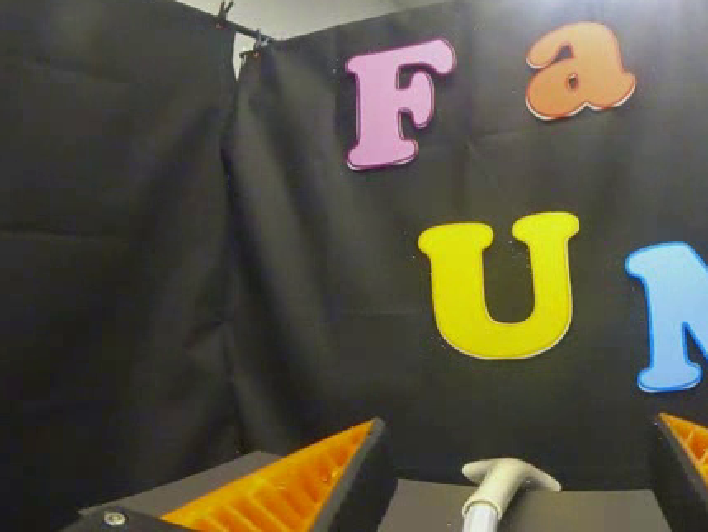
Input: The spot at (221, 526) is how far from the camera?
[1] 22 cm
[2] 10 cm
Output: 2
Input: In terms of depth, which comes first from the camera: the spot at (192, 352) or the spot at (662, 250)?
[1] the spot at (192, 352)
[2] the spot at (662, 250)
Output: 2
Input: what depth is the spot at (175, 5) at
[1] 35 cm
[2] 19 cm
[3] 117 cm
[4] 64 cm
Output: 3
